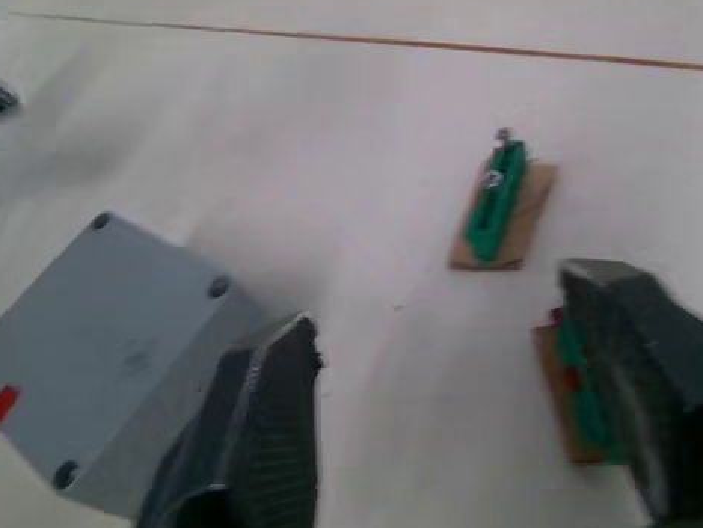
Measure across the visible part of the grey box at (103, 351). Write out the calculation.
Physical size ≈ 6.6 cm
Endpoints: (30, 462), (174, 246)
Apparent size = √((174 - 30)² + (462 - 246)²) = 260 px
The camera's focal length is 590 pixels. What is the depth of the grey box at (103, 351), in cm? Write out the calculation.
Depth = focal length × physical size / apparent size = 590 × 6.6 / 260 = 15.0 cm
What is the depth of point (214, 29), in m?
0.318
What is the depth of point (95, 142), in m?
0.282
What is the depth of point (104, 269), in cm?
17.5
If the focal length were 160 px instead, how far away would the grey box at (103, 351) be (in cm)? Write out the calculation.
Depth = focal length × physical size / apparent size = 160 × 6.6 / 260 = 4.1 cm
